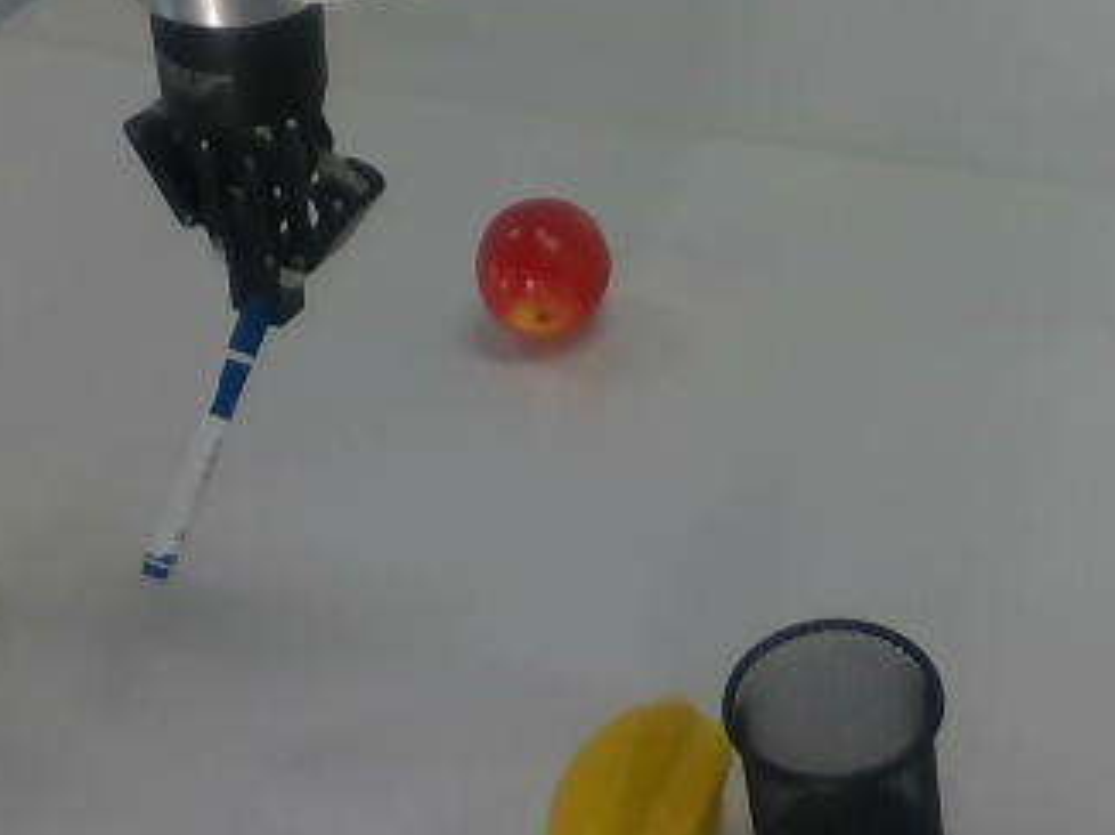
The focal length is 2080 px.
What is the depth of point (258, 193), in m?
0.948
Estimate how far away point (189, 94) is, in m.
0.904
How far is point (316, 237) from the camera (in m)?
0.951
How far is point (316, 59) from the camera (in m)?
0.921
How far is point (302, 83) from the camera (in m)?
0.915
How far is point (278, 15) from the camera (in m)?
0.902
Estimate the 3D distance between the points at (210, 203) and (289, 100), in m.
0.086
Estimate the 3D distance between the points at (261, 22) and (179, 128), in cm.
9.2
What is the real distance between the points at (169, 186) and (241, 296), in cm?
6.4
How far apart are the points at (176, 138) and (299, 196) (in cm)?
6.5
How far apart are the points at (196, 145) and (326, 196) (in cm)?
6.8
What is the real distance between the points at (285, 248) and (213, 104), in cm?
9.6
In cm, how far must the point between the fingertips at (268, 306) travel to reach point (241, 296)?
1.6
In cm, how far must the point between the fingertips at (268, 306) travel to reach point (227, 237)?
4.8
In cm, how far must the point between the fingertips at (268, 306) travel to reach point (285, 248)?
5.3
